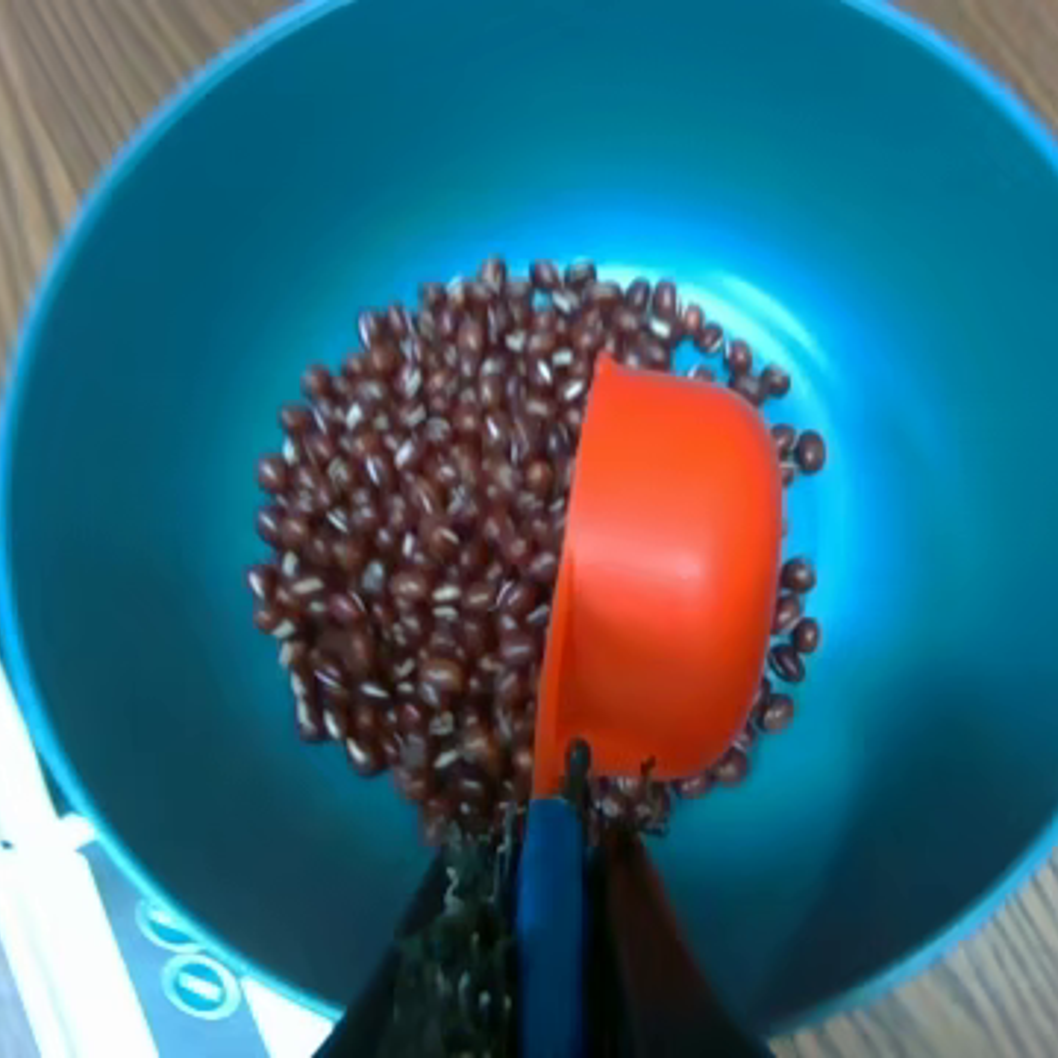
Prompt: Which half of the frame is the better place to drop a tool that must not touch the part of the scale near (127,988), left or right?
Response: right

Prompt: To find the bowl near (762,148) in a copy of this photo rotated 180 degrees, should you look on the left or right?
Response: left

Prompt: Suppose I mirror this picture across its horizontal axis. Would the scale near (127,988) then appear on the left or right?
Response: left

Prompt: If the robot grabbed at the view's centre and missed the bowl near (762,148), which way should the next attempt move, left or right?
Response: right

